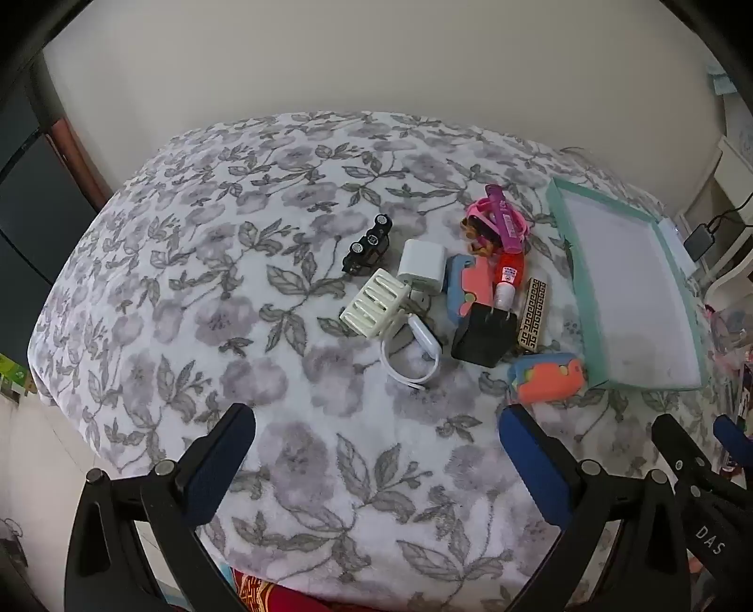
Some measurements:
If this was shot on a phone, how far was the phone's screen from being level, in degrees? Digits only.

30

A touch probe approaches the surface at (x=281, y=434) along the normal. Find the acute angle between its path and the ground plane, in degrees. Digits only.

90

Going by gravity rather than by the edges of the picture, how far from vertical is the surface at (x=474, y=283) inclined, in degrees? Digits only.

86

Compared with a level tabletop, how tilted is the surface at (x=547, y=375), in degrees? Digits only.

3

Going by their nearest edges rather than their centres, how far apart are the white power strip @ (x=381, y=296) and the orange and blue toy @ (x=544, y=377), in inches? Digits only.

4.0

